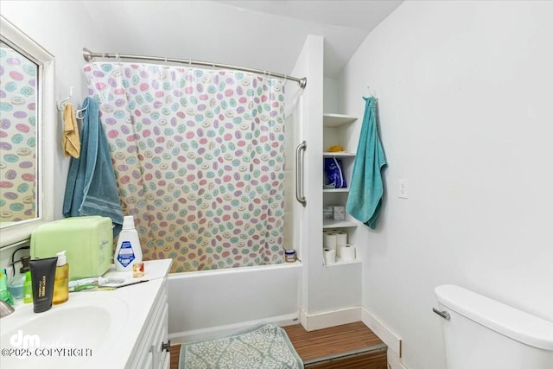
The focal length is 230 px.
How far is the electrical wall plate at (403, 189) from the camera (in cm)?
140.9
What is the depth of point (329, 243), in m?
1.815
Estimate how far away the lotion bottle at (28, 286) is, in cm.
73.1
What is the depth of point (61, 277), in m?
0.751
